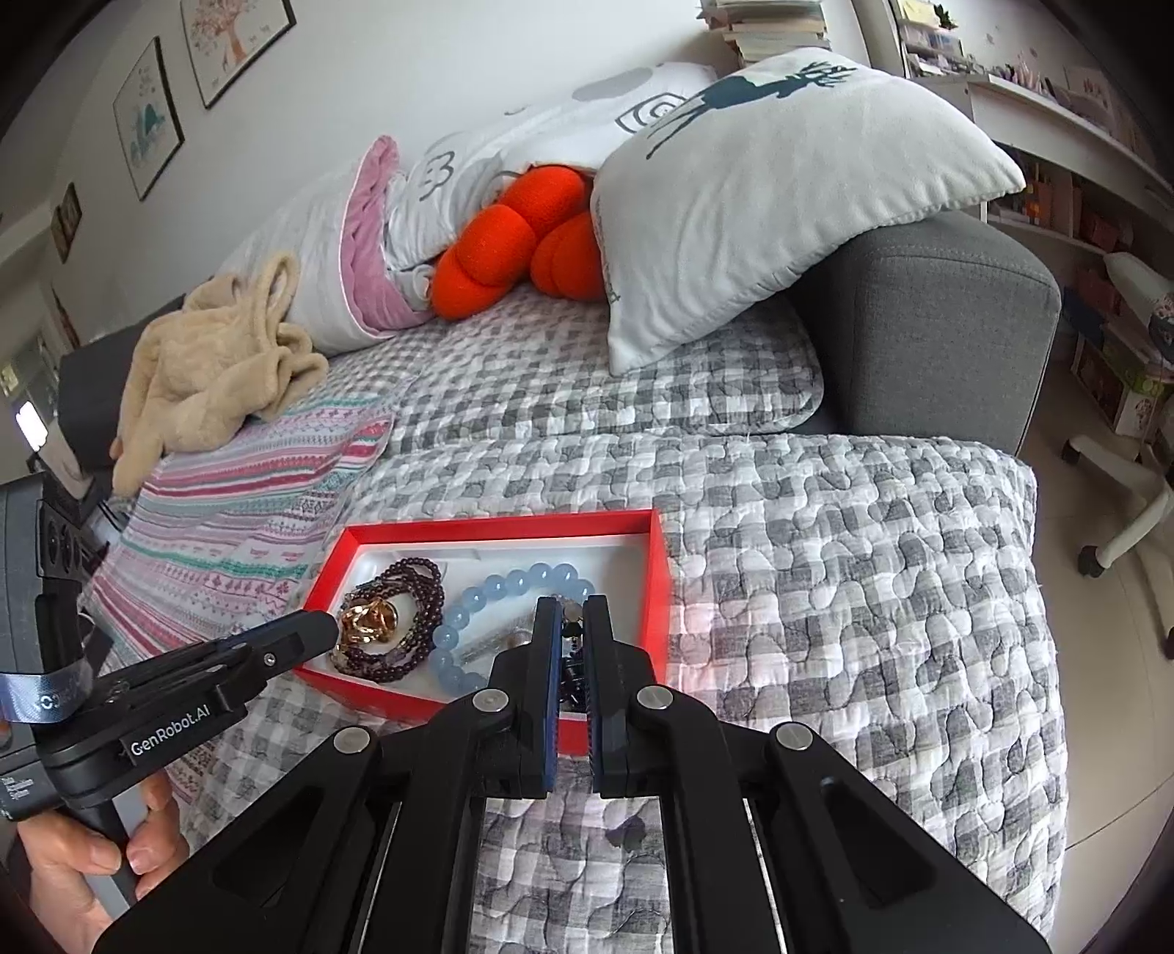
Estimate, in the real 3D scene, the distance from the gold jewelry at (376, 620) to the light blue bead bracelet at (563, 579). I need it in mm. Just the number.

98

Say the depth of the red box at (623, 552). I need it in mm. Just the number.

193

